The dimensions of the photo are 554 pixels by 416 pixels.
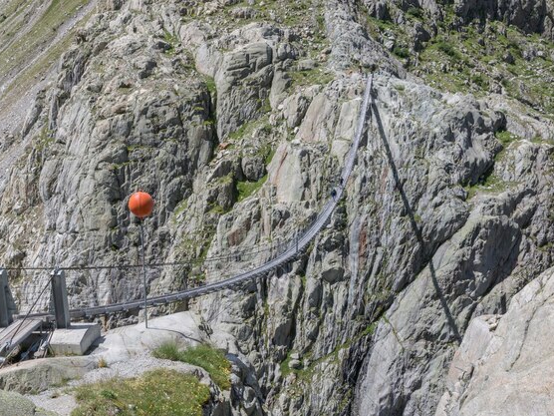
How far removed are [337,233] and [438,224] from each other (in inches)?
165

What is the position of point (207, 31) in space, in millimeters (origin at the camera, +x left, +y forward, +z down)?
(3735, 32644, -9516)

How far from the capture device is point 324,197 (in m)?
26.0

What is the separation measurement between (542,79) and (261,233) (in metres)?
22.1

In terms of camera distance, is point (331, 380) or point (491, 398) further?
point (331, 380)

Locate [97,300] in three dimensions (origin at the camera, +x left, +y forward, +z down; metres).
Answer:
(8.07, 27.17, 4.16)

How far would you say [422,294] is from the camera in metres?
24.7

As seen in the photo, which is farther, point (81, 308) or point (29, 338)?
point (81, 308)

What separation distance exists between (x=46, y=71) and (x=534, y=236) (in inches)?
1972

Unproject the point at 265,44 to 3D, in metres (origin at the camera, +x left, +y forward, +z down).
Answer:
(0.58, 30.64, -8.28)

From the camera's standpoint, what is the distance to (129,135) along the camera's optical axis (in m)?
29.6

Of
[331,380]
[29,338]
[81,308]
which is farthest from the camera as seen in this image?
[331,380]

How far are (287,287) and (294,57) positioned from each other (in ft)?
39.9

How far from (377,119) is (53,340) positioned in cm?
1754

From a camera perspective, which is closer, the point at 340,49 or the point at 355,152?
the point at 355,152

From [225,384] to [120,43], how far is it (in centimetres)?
2548

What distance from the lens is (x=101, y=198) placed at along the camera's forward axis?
94.8 ft

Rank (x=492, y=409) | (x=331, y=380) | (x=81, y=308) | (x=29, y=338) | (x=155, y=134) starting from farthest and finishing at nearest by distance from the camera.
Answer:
(x=155, y=134) > (x=331, y=380) > (x=81, y=308) > (x=29, y=338) > (x=492, y=409)

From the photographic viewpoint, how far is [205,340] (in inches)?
567

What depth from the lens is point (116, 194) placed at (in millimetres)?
29148

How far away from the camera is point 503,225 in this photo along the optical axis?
24.4 m

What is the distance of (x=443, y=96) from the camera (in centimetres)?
2709

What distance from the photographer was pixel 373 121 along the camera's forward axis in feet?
86.3
